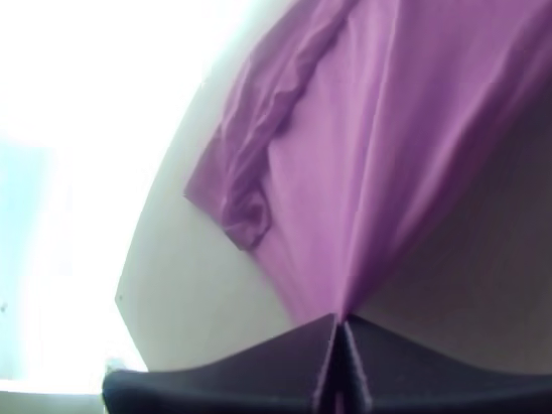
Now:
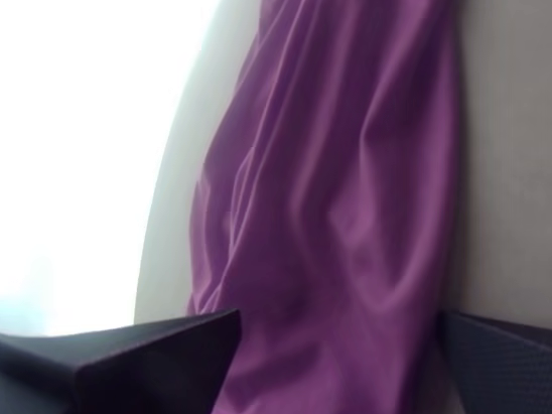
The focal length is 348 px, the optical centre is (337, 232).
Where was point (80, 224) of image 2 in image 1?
[134, 82]
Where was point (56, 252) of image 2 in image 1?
[105, 102]
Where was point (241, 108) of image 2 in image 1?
[337, 31]
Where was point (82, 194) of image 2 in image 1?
[144, 58]
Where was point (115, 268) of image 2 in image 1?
[152, 127]
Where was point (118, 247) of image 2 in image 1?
[161, 110]
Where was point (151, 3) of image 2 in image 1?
out of view
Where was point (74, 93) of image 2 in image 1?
out of view
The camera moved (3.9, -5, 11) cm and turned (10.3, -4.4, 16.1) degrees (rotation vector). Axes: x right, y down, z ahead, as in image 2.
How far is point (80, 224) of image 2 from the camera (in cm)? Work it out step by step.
Match in image 1: (134, 82)
Lens distortion: too large to triangulate
Estimated depth ~ 41.6 cm
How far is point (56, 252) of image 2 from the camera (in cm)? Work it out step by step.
Match in image 1: (105, 102)
Lens distortion: too large to triangulate
Estimated depth ~ 39.3 cm
